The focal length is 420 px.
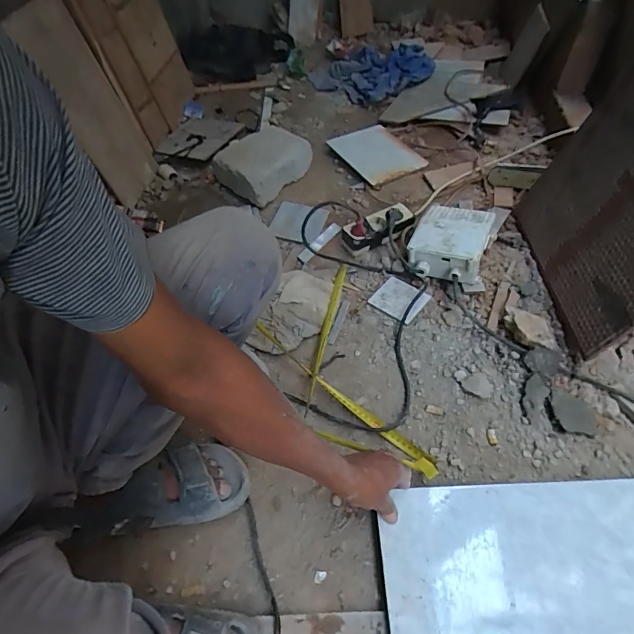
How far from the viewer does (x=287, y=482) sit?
0.617 m

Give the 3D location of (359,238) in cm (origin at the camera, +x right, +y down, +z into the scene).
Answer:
(8.6, -16.0, 85.8)

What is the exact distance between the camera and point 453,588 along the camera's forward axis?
50.0 cm

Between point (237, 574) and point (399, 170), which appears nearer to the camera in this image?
point (237, 574)

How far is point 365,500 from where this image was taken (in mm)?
496

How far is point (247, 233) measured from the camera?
0.439m

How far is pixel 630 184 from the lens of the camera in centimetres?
66.2

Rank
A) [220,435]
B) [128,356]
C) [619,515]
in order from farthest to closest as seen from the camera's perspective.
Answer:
1. [619,515]
2. [220,435]
3. [128,356]

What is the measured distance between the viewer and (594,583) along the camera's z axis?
0.504m

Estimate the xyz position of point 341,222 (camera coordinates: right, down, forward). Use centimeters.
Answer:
(5.5, -21.3, 95.3)

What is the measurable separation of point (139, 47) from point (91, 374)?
1112 millimetres

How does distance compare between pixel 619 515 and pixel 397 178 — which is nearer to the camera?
pixel 619 515

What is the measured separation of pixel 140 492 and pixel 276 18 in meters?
1.602

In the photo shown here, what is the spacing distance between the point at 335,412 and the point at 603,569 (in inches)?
15.32

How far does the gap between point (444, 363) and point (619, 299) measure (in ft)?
0.899

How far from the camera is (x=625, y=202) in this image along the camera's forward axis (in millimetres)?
681

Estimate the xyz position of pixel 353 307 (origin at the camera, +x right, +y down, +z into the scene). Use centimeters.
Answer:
(7.0, -1.8, 81.5)

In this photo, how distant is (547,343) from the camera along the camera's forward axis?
69.9cm

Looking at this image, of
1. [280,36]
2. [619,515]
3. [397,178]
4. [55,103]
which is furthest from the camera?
[280,36]

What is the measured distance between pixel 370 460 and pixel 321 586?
179 millimetres

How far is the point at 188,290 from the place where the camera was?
40.5cm

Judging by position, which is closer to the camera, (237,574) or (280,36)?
(237,574)

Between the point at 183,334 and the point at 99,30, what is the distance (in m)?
0.977
